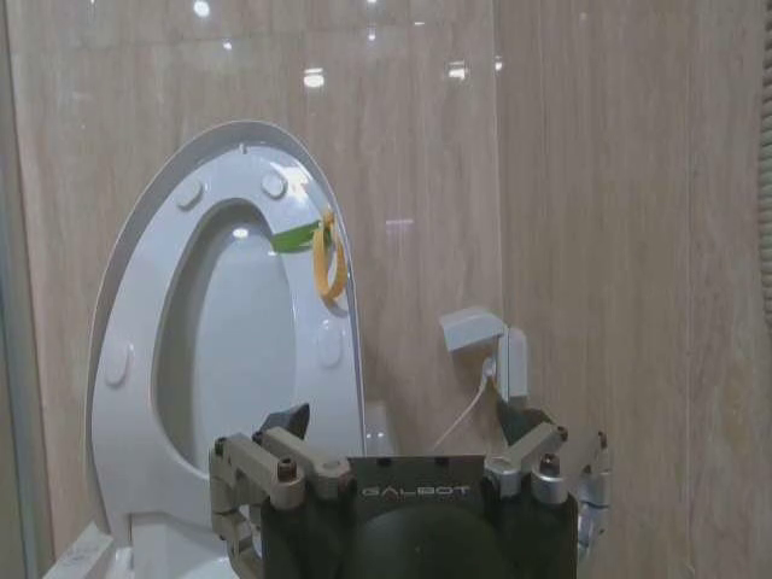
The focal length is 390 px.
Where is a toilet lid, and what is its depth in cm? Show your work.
Pixel: (215, 334)
Opposite edges: (92, 338), (356, 320)
Size in the image = √((356 - 92)² + (338 - 320)²) = 265 px
Physical size ≈ 36.4 cm
Distance = focal length × physical size / size in the image = 390 × 36.4 / 265 = 53.6 cm
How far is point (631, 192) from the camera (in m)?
0.402
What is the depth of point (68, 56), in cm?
86.6
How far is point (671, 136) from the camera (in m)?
0.344
